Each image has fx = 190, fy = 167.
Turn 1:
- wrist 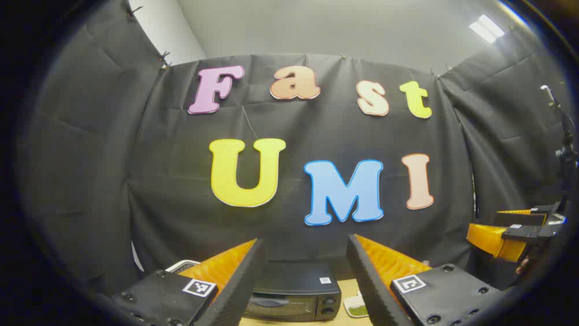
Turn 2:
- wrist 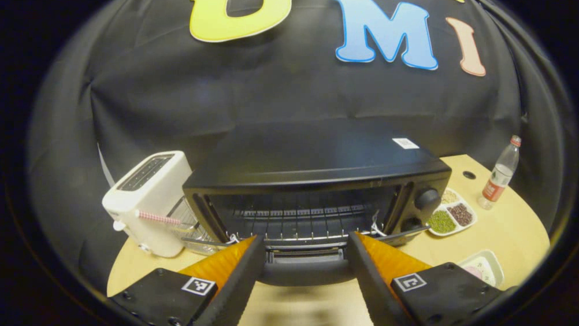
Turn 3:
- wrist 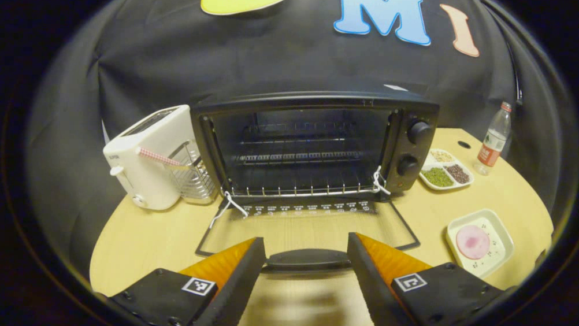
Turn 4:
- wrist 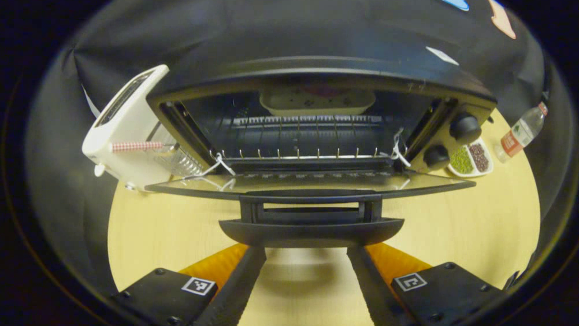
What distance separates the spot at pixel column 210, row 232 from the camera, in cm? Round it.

roughly 21cm

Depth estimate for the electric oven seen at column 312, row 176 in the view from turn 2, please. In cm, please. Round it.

roughly 19cm

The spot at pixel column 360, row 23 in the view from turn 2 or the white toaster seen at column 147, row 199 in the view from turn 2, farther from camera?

the spot at pixel column 360, row 23 in the view from turn 2

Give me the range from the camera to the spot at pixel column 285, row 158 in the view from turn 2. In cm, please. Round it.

roughly 23cm

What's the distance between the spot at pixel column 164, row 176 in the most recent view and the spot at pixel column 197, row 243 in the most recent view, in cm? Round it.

roughly 15cm

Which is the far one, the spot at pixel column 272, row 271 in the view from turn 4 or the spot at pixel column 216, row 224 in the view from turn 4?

the spot at pixel column 216, row 224 in the view from turn 4

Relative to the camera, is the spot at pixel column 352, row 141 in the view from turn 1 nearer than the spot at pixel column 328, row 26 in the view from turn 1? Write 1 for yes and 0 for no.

1

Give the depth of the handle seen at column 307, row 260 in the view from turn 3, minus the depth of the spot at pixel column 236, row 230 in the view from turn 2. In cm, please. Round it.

-9cm

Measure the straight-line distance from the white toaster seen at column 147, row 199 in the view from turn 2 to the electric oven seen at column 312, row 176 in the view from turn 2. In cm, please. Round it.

roughly 26cm

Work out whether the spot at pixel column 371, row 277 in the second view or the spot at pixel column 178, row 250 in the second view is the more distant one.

the spot at pixel column 178, row 250 in the second view

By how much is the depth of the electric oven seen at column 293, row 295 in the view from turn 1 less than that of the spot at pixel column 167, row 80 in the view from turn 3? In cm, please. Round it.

6cm

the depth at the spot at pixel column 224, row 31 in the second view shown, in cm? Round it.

roughly 34cm

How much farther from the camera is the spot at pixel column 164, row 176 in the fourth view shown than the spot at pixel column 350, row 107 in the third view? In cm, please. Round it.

7cm

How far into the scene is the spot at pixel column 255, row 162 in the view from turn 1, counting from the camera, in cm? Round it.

roughly 81cm

